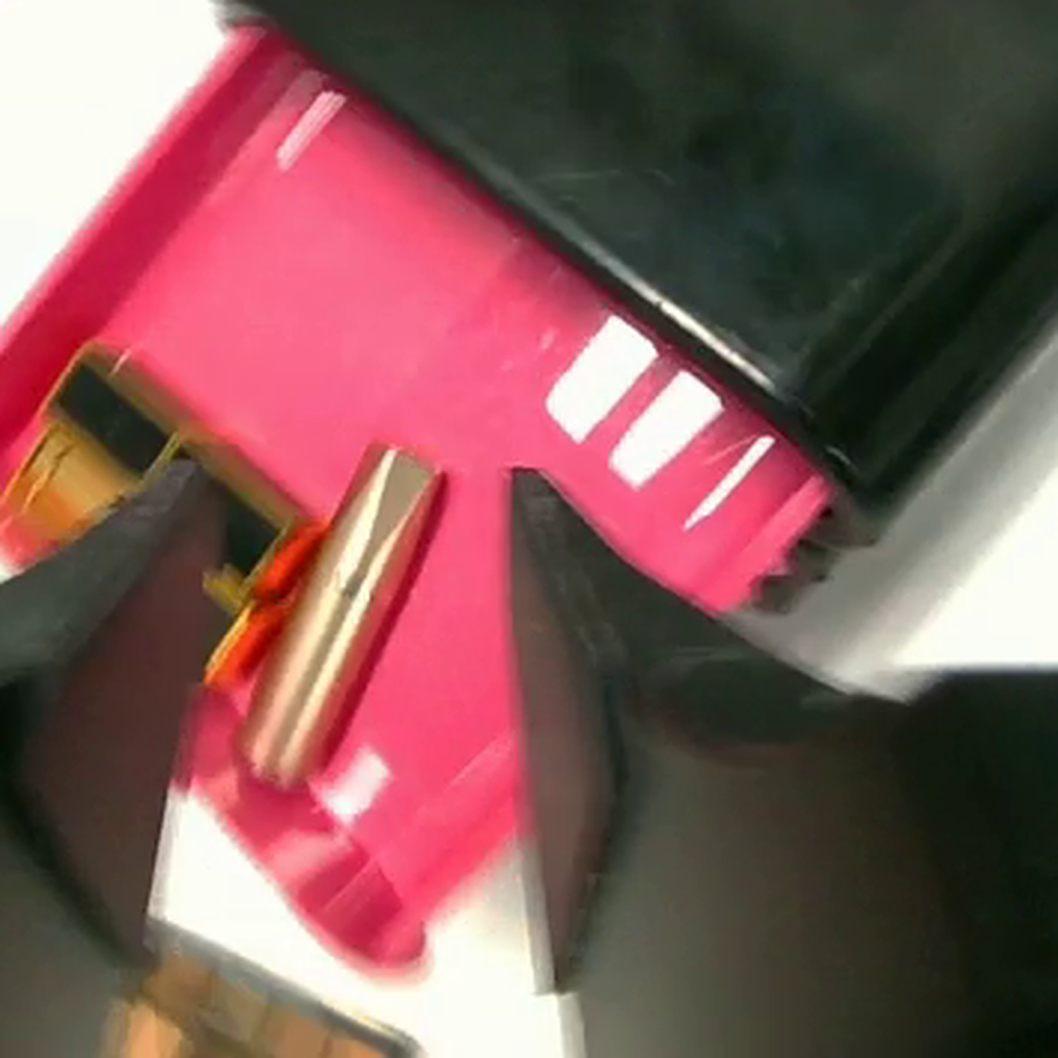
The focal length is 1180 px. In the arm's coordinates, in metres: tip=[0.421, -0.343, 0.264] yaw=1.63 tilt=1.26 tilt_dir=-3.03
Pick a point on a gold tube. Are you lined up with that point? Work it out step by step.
Gold tube: pixel (353, 585)
Spot straight below the gripper: (454, 636)
Gap right in the image ≈ -0.021 m
Gap up in the image ≈ 0.010 m
Image right, in the arm's axes = (cos(yaw), sin(yaw)) = (cos(1.63), sin(1.63)) = (-0.059, 0.998)
Image up, in the arm's axes = (-sin(yaw), cos(yaw)) = (-0.998, -0.059)
Move = gap right * image right + gap up * image up = -0.021 * (-0.059, 0.998) + 0.010 * (-0.998, -0.059) = (-0.009, -0.022) m
Goal = tip + move = (0.421, -0.343) + (-0.009, -0.022) = (0.412, -0.365) m
Length of the move = sqrt((-0.009)^2 + (-0.022)^2) = 0.024 m
Lined up (within 0.02 m)? 0.024 >= 0.02, so no
